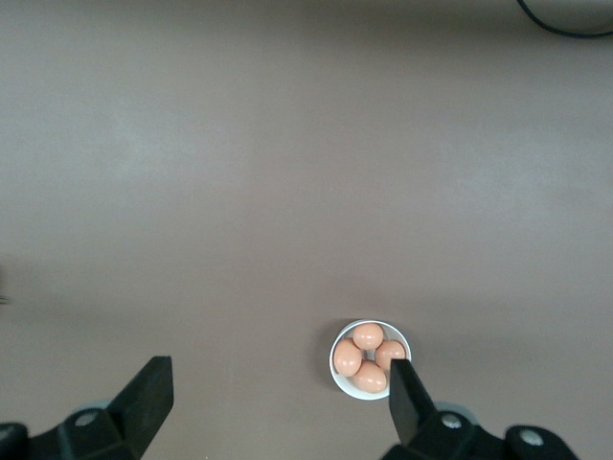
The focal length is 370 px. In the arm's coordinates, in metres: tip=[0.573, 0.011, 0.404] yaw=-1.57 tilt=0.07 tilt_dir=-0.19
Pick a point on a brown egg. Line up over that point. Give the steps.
Brown egg: pixel (348, 355)
Where the gripper would land: (295, 259)
Error right in the image ~ 0.075 m
Error up in the image ~ -0.134 m
Image right, in the arm's axes = (cos(yaw), sin(yaw)) = (cos(-1.57), sin(-1.57)) = (0.001, -1.000)
Image up, in the arm's axes = (-sin(yaw), cos(yaw)) = (1.000, 0.001)
Move = error right * image right + error up * image up = 0.075 * (0.001, -1.000) + (-0.134) * (1.000, 0.001) = (-0.134, -0.075) m
New position = tip + move = (0.573, 0.011) + (-0.134, -0.075) = (0.439, -0.064) m
Length of the move = sqrt((-0.134)**2 + (-0.075)**2) = 0.154 m
Lined up before the move (within 0.02 m)? 0.154 >= 0.02, so no
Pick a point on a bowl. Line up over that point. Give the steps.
Bowl: pixel (390, 333)
Where the gripper would land: (295, 259)
Error right in the image ~ 0.141 m
Error up in the image ~ -0.111 m
Image right, in the arm's axes = (cos(yaw), sin(yaw)) = (cos(-1.57), sin(-1.57)) = (0.001, -1.000)
Image up, in the arm's axes = (-sin(yaw), cos(yaw)) = (1.000, 0.001)
Move = error right * image right + error up * image up = 0.141 * (0.001, -1.000) + (-0.111) * (1.000, 0.001) = (-0.111, -0.141) m
New position = tip + move = (0.573, 0.011) + (-0.111, -0.141) = (0.462, -0.130) m
Length of the move = sqrt((-0.111)**2 + (-0.141)**2) = 0.179 m
Lined up before the move (within 0.02 m)? 0.179 >= 0.02, so no
